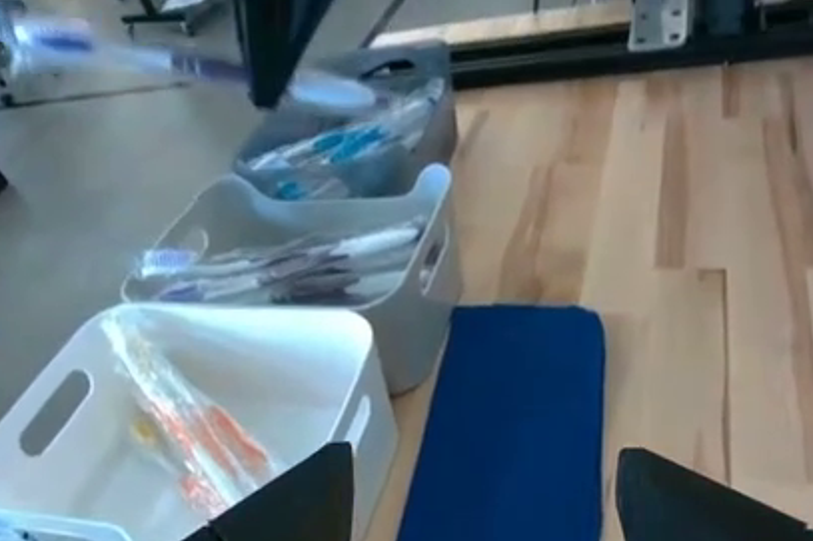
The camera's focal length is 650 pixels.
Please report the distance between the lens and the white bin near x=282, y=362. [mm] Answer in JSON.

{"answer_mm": 374}

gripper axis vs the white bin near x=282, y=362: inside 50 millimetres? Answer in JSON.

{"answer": false}

